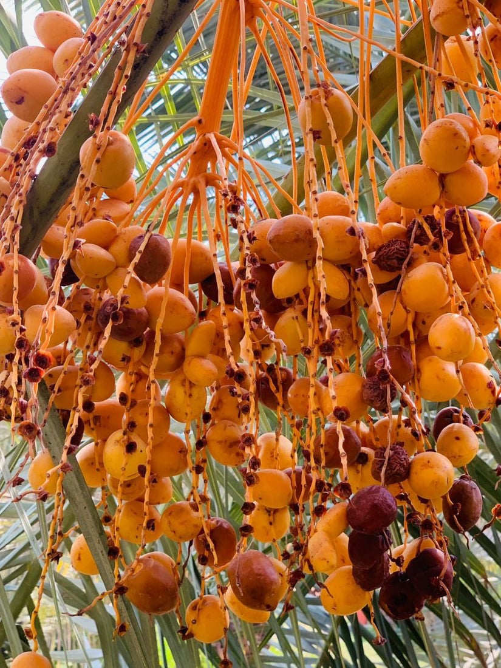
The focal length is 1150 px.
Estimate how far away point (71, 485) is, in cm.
69.3
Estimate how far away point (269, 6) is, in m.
0.757
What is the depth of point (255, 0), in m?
0.750
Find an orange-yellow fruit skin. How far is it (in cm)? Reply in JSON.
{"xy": [109, 159], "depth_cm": 66.1}
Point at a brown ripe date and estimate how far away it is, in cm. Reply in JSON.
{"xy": [371, 509], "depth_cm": 60.1}
